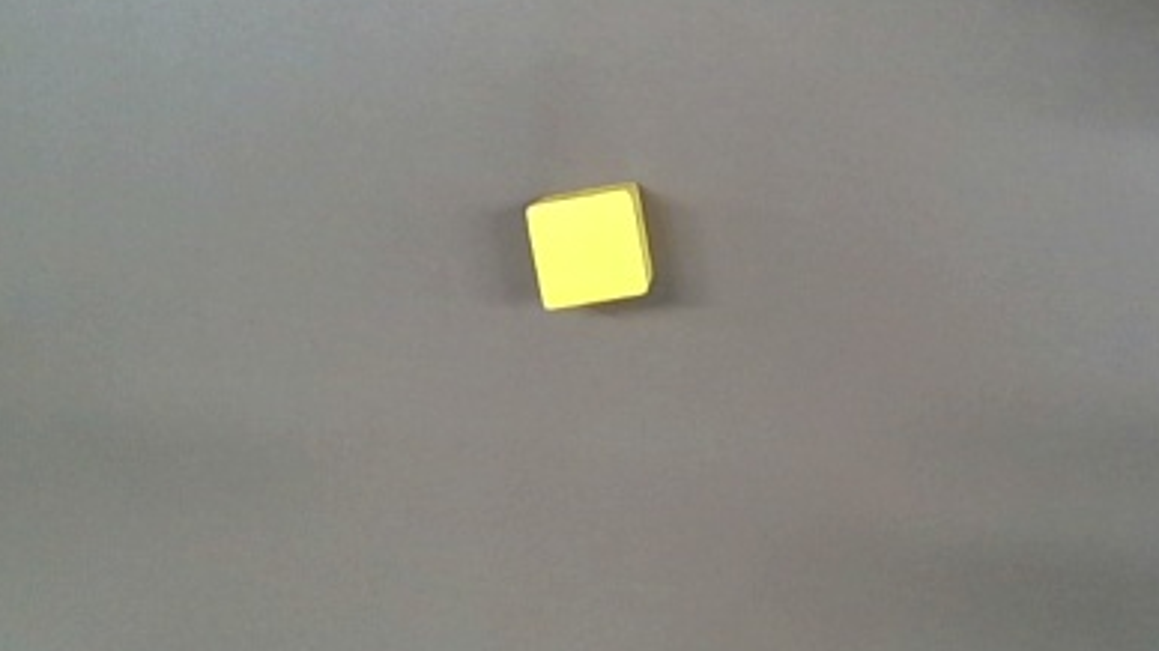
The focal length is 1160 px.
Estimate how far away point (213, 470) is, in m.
0.612
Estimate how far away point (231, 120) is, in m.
0.580
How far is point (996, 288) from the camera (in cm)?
57.3
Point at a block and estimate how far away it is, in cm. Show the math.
Pixel: (589, 249)
Opposite edges: (533, 258), (648, 238)
Span in pixels = sqrt((648 - 533)^2 + (258 - 238)^2) = 117 px
Physical span ≈ 5.4 cm
Depth = focal length * physical span / span in pixels = 1160 * 5.4 / 117 = 53.5 cm
